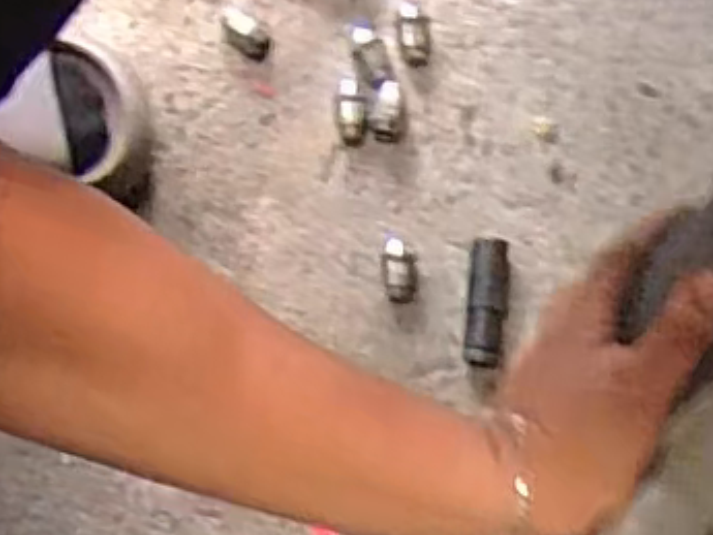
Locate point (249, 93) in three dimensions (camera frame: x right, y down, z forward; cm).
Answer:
(-7.0, -11.3, 77.4)

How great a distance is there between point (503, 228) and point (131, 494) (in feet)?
0.931

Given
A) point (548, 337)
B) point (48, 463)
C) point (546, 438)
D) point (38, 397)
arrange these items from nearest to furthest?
point (38, 397) < point (546, 438) < point (548, 337) < point (48, 463)

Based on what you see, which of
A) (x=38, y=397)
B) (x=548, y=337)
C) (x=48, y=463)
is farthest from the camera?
(x=48, y=463)

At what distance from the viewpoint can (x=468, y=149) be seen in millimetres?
767

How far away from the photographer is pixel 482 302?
0.732 m

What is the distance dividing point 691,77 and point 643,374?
0.376m

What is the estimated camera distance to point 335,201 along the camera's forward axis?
761mm

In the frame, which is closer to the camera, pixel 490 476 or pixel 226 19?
pixel 490 476

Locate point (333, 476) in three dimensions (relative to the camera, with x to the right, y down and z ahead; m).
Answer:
(-0.008, 0.075, 0.433)

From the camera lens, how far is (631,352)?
44.9 centimetres

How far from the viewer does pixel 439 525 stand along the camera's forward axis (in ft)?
1.461

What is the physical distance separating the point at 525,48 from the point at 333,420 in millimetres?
419

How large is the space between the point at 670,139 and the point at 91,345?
0.476m

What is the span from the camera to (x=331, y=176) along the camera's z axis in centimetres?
76.3

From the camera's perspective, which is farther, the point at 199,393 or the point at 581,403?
the point at 581,403

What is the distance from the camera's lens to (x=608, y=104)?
0.769 m

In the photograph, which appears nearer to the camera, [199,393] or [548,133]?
[199,393]

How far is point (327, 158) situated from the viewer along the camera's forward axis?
0.763 m

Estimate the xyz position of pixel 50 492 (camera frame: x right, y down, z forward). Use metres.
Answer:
(-0.186, 0.137, 0.731)

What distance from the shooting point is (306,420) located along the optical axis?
425 mm

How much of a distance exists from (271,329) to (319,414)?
35 mm

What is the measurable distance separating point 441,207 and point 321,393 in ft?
1.156
